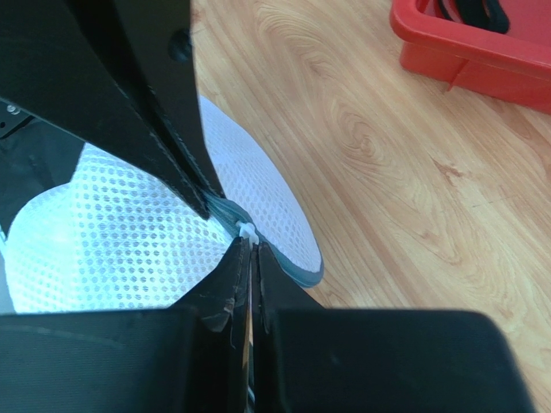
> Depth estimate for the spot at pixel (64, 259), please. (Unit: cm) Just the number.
15.6
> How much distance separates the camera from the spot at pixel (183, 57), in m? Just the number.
0.092
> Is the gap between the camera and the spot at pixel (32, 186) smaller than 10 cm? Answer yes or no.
no
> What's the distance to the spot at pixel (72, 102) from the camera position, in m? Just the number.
0.076
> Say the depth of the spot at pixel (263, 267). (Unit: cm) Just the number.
11.0
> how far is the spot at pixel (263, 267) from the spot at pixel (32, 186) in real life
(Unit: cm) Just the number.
31.7
